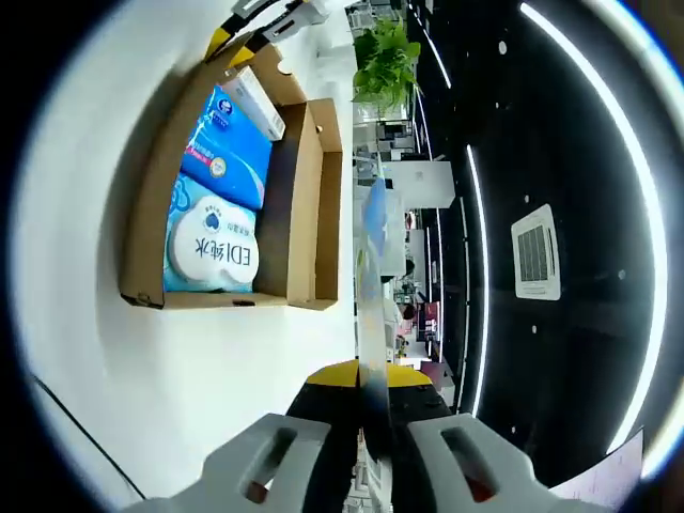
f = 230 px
Prompt: Would you say the surface at (x=414, y=168) or the surface at (x=208, y=190) is farther from the camera?
Response: surface at (x=414, y=168)

Prompt: Of the surface at (x=393, y=382) and the surface at (x=229, y=254), which is a longer way from the camera?
Response: surface at (x=229, y=254)

Prompt: Which has more distance from the camera: the surface at (x=356, y=191) or the surface at (x=401, y=180)?
Response: surface at (x=401, y=180)

Prompt: Please tell me the depth of the surface at (x=523, y=214) as seen from the camera. (Unit: centimeters) Roughly is fine. Leave out the unit.
Response: 235

